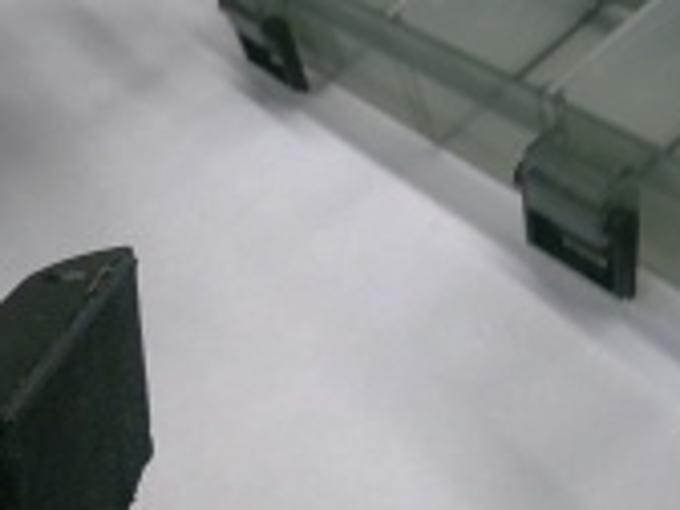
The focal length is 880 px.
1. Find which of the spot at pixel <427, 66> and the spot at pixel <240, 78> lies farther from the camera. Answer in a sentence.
Of the spot at pixel <427, 66> and the spot at pixel <240, 78>, the one farther from the camera is the spot at pixel <240, 78>.
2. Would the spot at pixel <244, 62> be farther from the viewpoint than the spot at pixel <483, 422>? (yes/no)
yes
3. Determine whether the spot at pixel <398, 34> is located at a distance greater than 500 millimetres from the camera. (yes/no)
no
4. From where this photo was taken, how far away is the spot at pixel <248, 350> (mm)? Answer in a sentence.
The estimated depth of the spot at pixel <248, 350> from the camera is 207 millimetres.
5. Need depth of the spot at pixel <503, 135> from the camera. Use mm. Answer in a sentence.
The depth of the spot at pixel <503, 135> is 193 millimetres.
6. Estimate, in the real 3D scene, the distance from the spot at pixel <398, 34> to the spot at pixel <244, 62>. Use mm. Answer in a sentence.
As the crow flies, the spot at pixel <398, 34> to the spot at pixel <244, 62> is 95 millimetres.
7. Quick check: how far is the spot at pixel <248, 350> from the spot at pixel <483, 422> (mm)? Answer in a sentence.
As the crow flies, the spot at pixel <248, 350> to the spot at pixel <483, 422> is 61 millimetres.
